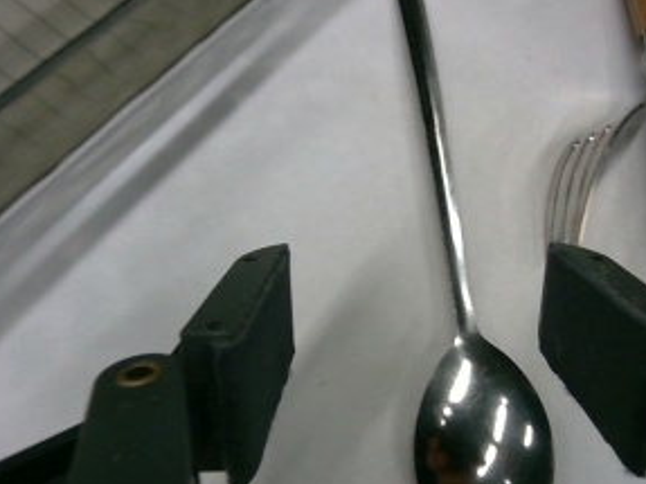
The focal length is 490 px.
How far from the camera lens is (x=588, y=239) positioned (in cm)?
14.5

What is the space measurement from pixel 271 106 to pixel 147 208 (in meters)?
0.049

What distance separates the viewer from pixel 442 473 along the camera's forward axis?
4.77 inches

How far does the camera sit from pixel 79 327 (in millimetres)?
137

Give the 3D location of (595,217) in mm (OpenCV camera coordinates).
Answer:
(87, -8, 148)

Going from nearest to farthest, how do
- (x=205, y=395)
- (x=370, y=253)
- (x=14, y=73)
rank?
(x=205, y=395), (x=14, y=73), (x=370, y=253)

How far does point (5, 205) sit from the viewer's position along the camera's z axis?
14.4 centimetres

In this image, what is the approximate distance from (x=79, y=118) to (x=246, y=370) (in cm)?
10.7

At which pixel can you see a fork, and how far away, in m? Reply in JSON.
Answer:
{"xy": [575, 183], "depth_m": 0.151}

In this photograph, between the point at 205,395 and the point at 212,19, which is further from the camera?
the point at 212,19

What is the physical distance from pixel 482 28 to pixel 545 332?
0.125 metres

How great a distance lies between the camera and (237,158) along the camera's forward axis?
0.505 feet

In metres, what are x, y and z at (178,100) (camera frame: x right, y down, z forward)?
(-0.045, -0.045, 0.160)

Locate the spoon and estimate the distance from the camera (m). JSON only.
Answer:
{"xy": [464, 347], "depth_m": 0.134}

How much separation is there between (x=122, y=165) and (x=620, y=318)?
138 millimetres

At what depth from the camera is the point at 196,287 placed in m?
0.141

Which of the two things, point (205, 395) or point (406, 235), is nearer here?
point (205, 395)

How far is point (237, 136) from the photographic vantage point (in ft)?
0.514

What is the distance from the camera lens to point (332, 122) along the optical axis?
15.9 cm
